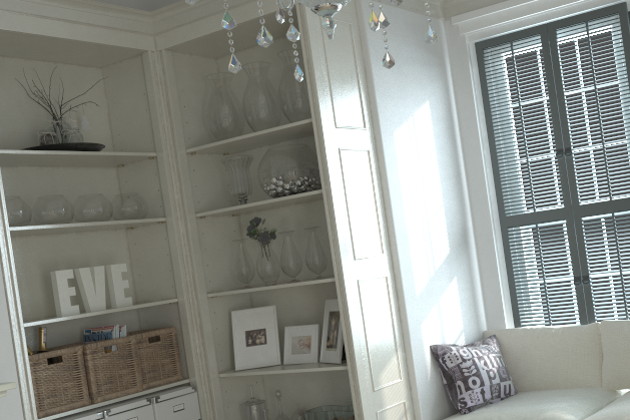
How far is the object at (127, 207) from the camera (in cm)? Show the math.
Opposite edges: (112, 205), (147, 205)
True size: about 17.1 cm
Size in the image = 147 - 112 = 35 px
Focal length: about 890 px
Depth = focal length * true size / size in the image = 890 * 17.1 / 35 = 434.8 cm
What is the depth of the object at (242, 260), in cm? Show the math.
Opposite edges: (238, 239), (247, 286)
True size: about 24.6 cm
Size in the image = sqrt((247 - 238)^2 + (286 - 239)^2) = 48 px
Depth = focal length * true size / size in the image = 890 * 24.6 / 48 = 456.1 cm
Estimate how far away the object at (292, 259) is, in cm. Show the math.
Opposite edges: (292, 231), (292, 280)
True size: about 24.5 cm
Size in the image = 280 - 231 = 49 px
Depth = focal length * true size / size in the image = 890 * 24.5 / 49 = 445.0 cm
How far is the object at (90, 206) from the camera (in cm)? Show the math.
Opposite edges: (74, 207), (112, 207)
True size: about 18.3 cm
Size in the image = 112 - 74 = 38 px
Depth = focal length * true size / size in the image = 890 * 18.3 / 38 = 428.6 cm
